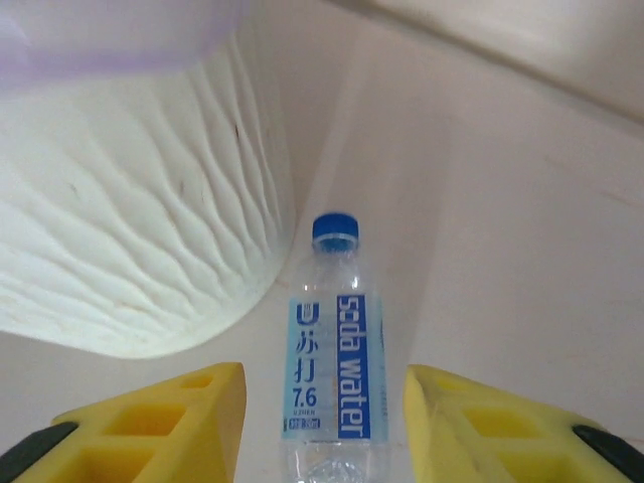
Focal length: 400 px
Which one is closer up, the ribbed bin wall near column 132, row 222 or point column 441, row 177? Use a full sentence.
Out of the ribbed bin wall near column 132, row 222 and point column 441, row 177, closest to the camera is the ribbed bin wall near column 132, row 222.
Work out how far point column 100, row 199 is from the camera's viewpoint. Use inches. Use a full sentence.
The camera sees point column 100, row 199 at a depth of 5.4 in.
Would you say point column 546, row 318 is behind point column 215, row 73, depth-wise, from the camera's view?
yep
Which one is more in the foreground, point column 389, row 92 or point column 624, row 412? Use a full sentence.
Of point column 389, row 92 and point column 624, row 412, the shallower in depth is point column 624, row 412.
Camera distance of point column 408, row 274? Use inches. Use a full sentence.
Point column 408, row 274 is at a depth of 11.4 in.
